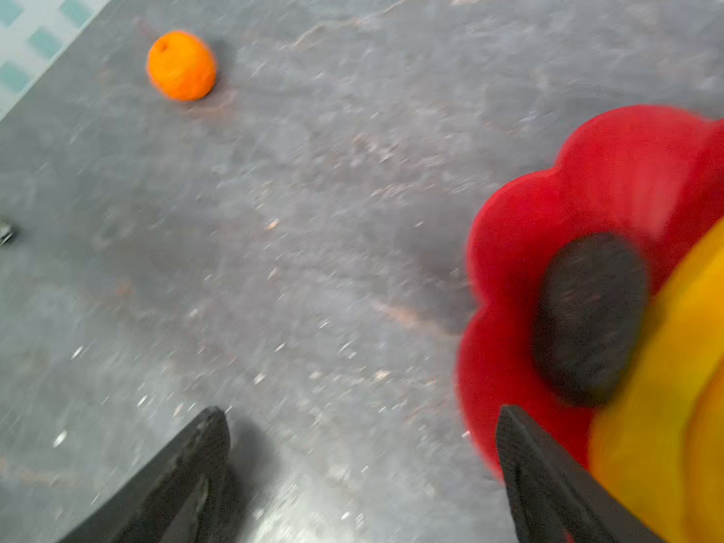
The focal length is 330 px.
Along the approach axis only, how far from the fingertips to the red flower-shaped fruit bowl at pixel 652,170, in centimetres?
roughly 13.9 centimetres
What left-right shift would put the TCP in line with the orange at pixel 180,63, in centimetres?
16.6 centimetres to the left
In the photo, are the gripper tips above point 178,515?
yes
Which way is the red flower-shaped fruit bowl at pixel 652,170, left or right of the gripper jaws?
right
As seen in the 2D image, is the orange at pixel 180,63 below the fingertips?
no
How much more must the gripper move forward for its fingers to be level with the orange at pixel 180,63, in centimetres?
roughly 28.8 centimetres
